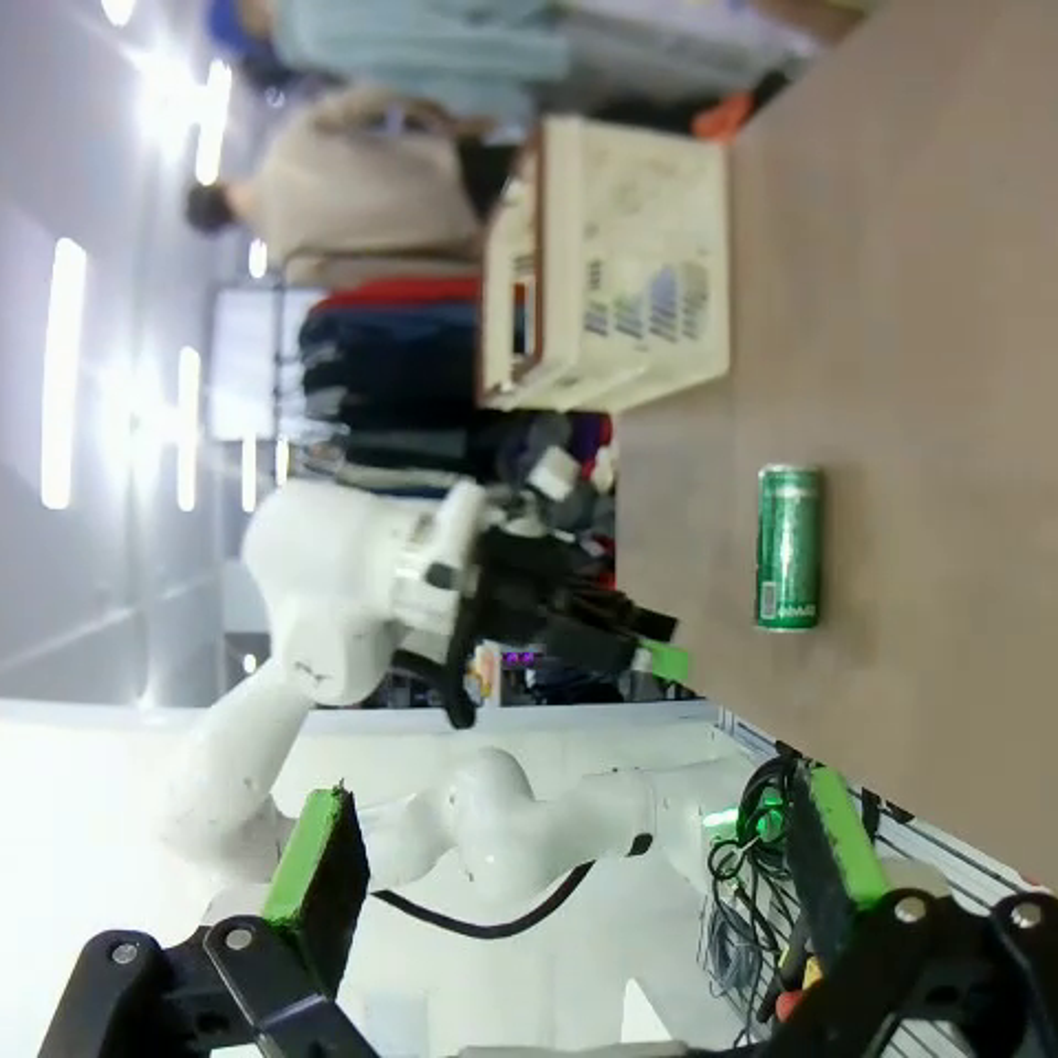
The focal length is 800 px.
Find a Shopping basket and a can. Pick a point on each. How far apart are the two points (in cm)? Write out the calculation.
Shopping basket: at (613, 265), depth ≈ 73.1 cm
Can: at (790, 549), depth ≈ 60.5 cm
Offset in the image plane ≈ 29.8 cm
Depth offset = 73.1 − 60.5 = 12.6 cm
Straight-line distance = √(offset in the image plane² + depth offset²) = √(29.8² + 12.6²) = 32.4 cm
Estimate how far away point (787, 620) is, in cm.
60.6
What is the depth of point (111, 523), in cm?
274.5
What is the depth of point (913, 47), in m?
0.461
